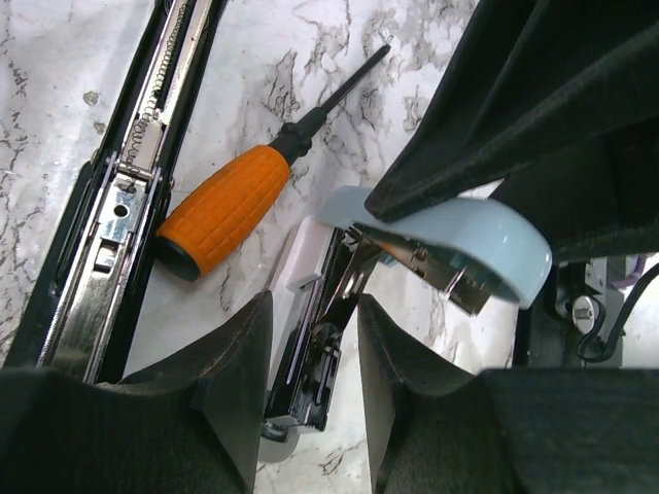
How far into the scene is the spot at <436, 368>, counting from the camera?
=> 80 mm
How far into the scene is the spot at <394, 221>, counting from the camera?
=> 121 mm
What's the distance from my viewpoint to the spot at <290, 420>?
=> 136 mm
How far does the camera sit from the spot at <564, 307>?
=> 297 mm
Quick check: how far is the spot at <301, 401> from the spot at <436, 368>?
=> 71 mm
Of the spot at <301, 401> and the spot at <226, 86>, is the latter farther from the camera? Reply YES or NO.
=> YES
What distance separates the spot at <481, 251> from the camera?
=> 93 mm
